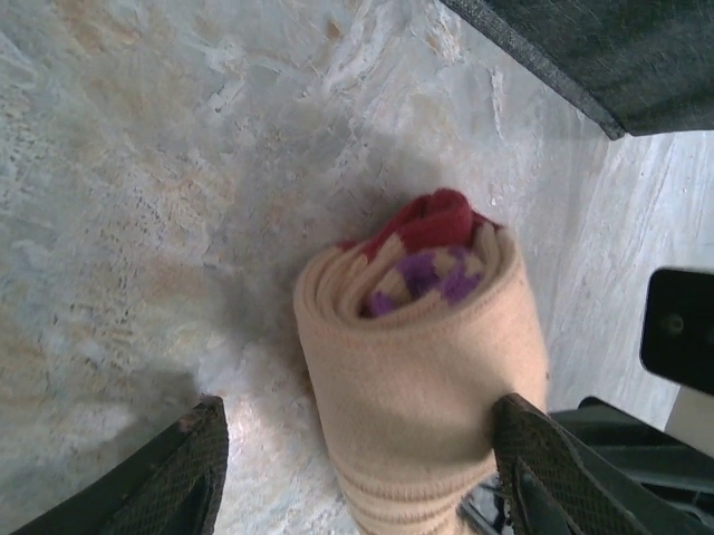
Would tapping the organizer box at (591,57) from the right move it closer to the middle of the image?
a. no
b. yes
Answer: b.
Nudging the organizer box at (591,57) so it sits further from the image's vertical centre line means moving it which way, right or left?
a. left
b. right
Answer: b.
